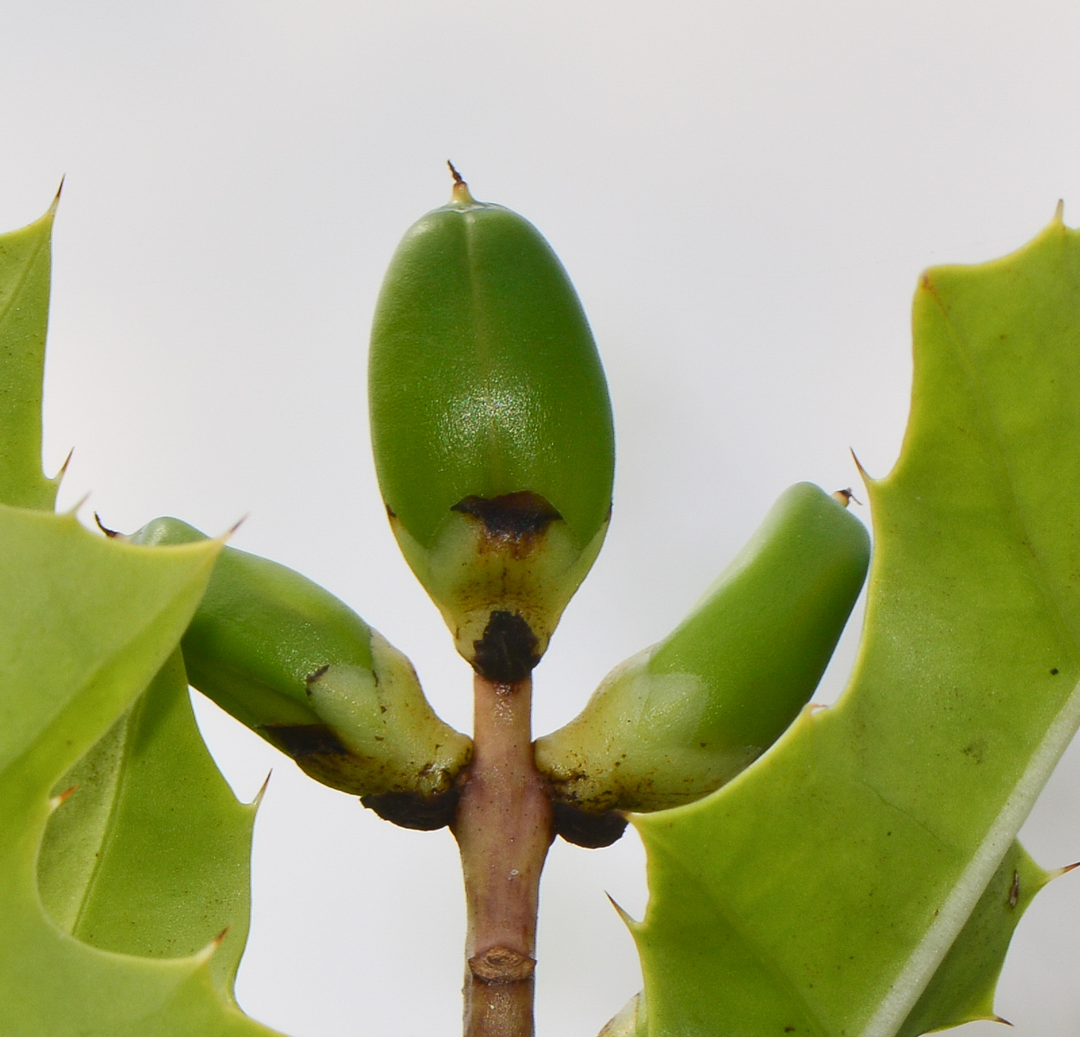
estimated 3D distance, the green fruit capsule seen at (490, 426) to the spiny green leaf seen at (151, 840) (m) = 0.028
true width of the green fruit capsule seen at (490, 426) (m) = 0.012
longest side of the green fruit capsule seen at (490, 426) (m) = 0.026
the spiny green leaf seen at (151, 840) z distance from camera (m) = 0.095
